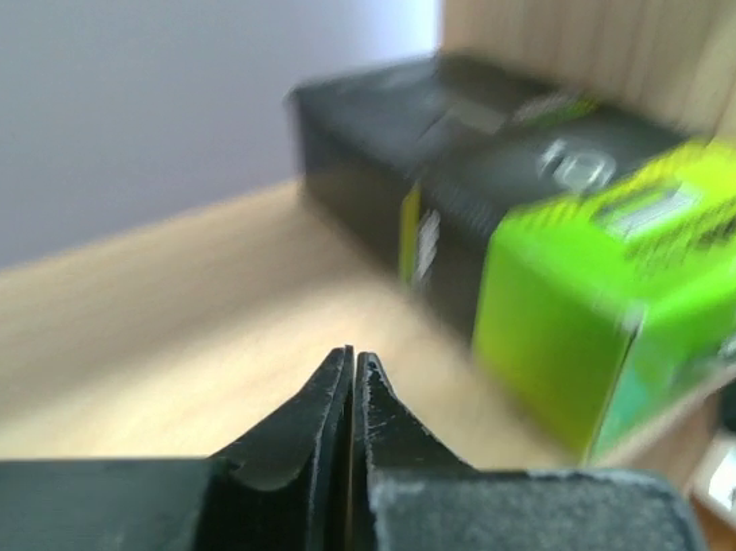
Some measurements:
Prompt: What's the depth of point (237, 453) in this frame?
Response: Around 8.1 cm.

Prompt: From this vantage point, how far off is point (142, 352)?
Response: Close to 21.0 cm.

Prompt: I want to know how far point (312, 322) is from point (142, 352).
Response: 6.8 cm or so.

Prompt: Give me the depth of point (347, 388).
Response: 11.4 cm from the camera.

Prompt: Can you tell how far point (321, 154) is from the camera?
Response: It's roughly 25.2 cm from the lens.

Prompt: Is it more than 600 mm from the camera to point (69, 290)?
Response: no

